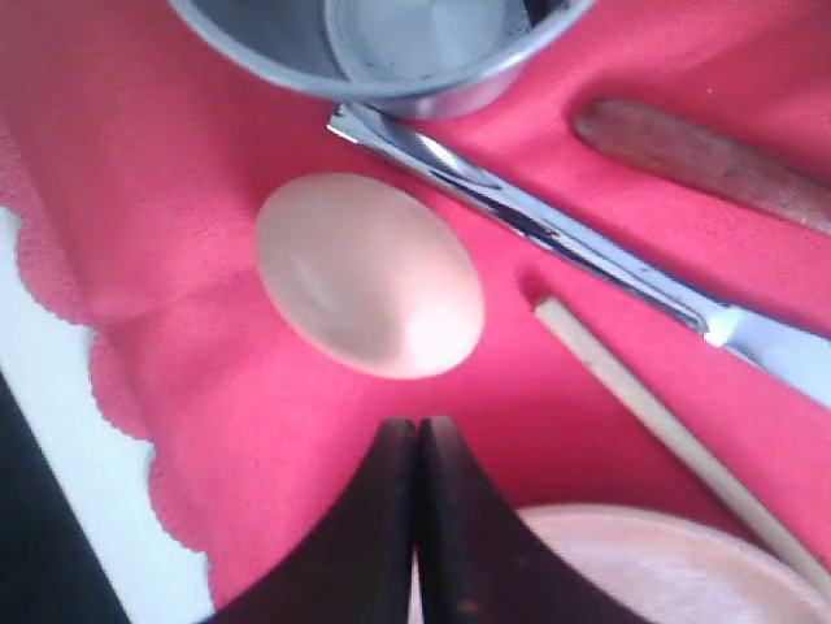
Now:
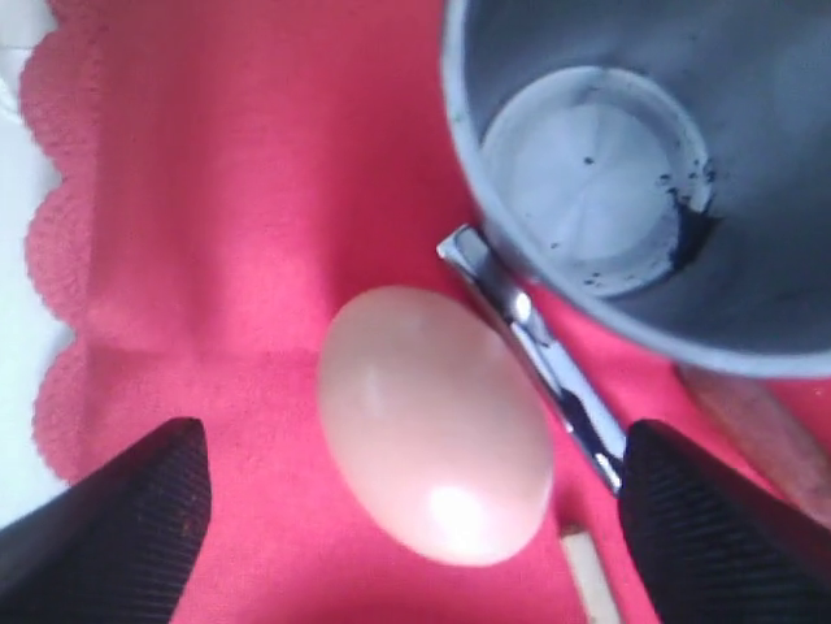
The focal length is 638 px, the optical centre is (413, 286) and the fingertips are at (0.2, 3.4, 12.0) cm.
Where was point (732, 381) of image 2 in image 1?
[620, 111]
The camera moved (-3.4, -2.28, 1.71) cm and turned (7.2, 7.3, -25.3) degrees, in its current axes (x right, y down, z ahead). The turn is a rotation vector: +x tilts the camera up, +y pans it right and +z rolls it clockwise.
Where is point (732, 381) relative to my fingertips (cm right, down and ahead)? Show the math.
In image 1: (620, 111)
Lens distortion: small
Corrected for the turn = (620, 111) rotated by (-7.2, -7.3, 25.3) degrees = (567, 279)
Disparity in x = 567 - 732 = -165 px
Pixels from centre = 567 - 413 = 154 px
Depth = (focal length × move right - pixels from centre × move ahead) / disparity = (638 × (-3.4) - 154 × 1.71) / (-165) = (-2169.2 - 263.34) / (-165) = -2432.54 / (-165) = 14.7 cm
Right of the camera = (x - centre x) × depth / focal length = (732 - 413) × 14.7 / 638 = 7.4 cm
Down from the camera = (y - centre y) × depth / focal length = (381 - 286) × 14.7 / 638 = 2.2 cm
Offset = (right, down, depth) - fingertips = (7.4, 2.2, 14.7) - (0.2, 3.4, 12.0) = (7.2, -1.2, 2.7) cm
Would closing now pinch that exact spot? no
